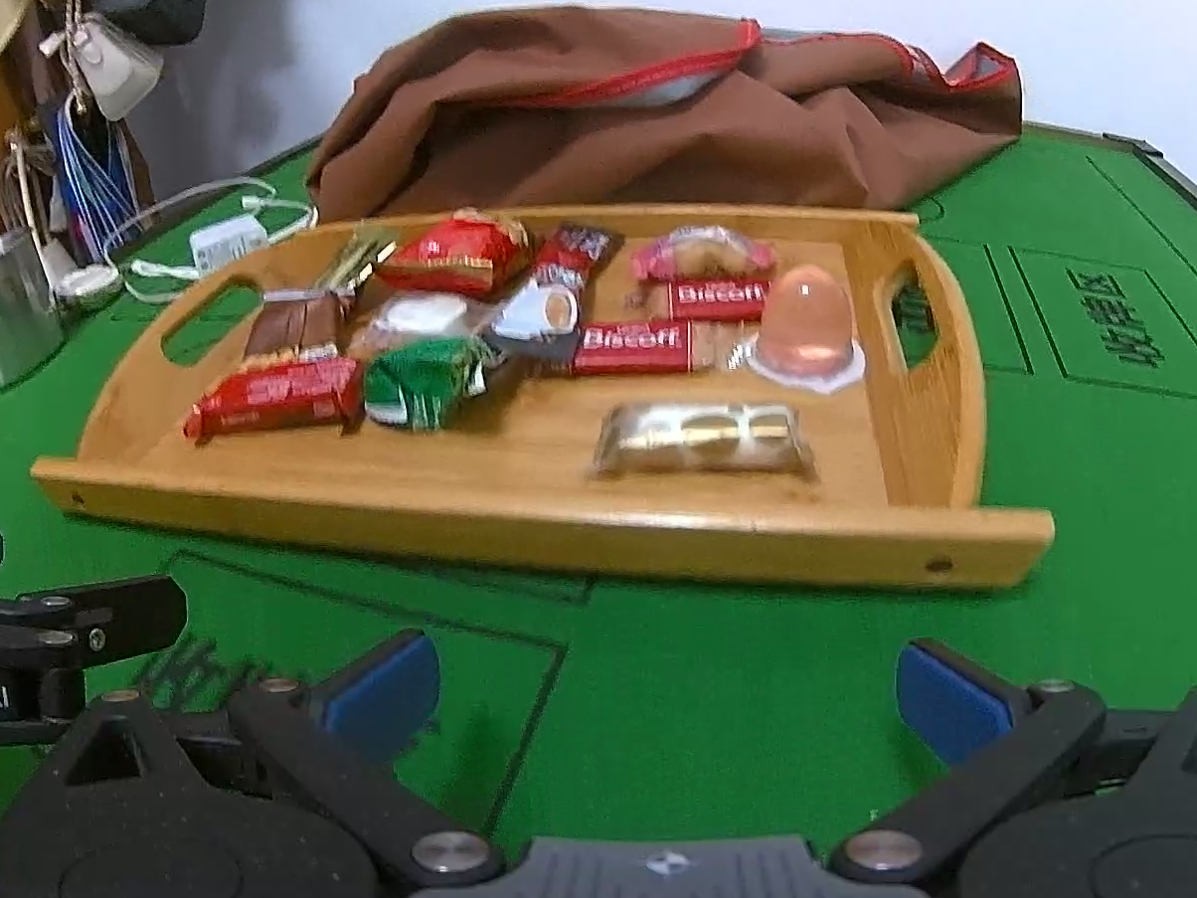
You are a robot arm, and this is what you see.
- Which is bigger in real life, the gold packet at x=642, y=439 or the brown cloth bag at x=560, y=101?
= brown cloth bag
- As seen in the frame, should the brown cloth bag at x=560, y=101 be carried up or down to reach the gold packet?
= down
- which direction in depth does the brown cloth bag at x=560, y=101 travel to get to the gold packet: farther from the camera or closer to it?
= closer
